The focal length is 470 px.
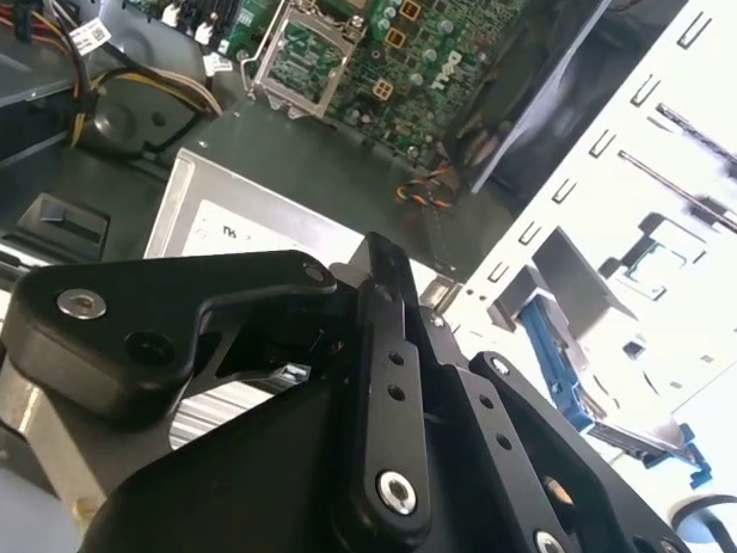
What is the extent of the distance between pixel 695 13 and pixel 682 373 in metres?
0.421

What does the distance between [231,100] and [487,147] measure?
20.4 centimetres

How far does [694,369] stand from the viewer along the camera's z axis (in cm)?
47.2

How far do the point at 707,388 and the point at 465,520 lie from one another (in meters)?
0.535

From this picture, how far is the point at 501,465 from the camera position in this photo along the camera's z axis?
0.074 m

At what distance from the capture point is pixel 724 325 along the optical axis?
0.442 m

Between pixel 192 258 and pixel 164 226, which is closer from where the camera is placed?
pixel 192 258

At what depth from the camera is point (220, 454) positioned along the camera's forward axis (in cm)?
6.4

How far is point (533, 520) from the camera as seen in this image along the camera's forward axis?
0.066 metres

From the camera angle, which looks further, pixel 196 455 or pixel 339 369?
pixel 339 369

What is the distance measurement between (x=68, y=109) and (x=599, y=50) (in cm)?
28.1

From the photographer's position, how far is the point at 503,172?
208mm

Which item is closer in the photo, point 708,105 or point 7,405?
point 7,405

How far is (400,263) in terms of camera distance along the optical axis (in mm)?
145

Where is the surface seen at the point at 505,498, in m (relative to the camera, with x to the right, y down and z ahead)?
(0.020, 0.032, 0.068)

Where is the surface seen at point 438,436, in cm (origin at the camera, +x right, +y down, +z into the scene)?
(1.3, 2.9, 8.7)

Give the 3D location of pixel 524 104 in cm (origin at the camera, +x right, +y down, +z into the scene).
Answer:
(6.6, -7.3, 19.8)

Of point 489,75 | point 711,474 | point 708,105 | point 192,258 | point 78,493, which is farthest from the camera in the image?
point 708,105

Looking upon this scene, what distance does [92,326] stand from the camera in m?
0.067

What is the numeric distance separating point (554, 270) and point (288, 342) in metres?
0.267

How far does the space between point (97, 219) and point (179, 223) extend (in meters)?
0.040

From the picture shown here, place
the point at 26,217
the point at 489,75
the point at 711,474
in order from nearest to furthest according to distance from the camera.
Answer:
the point at 26,217 → the point at 489,75 → the point at 711,474

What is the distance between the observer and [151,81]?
1.045 feet
